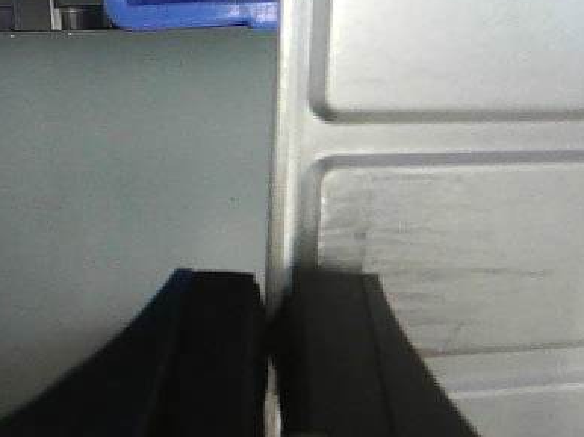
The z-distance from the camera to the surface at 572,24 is 5in.
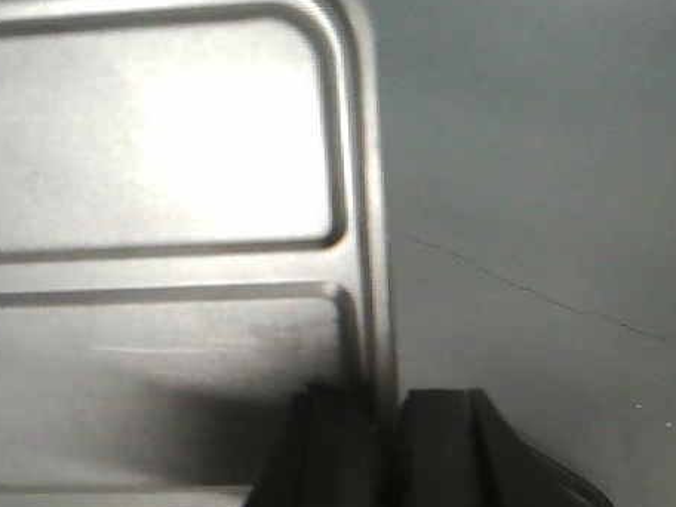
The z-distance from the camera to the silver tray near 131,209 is 5in.
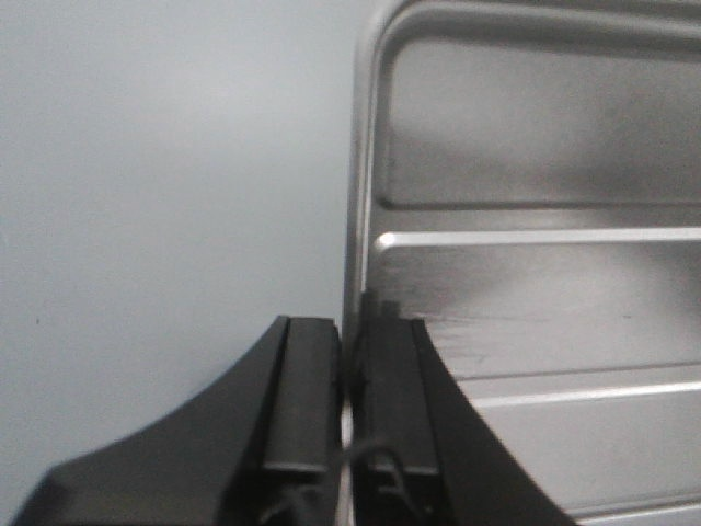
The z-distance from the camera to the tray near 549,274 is 6in.
